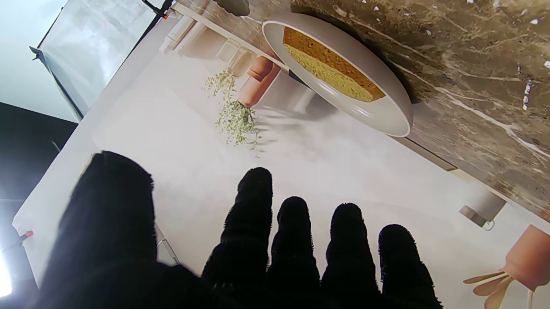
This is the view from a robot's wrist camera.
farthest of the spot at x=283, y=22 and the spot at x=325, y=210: The spot at x=325, y=210.
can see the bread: 1.
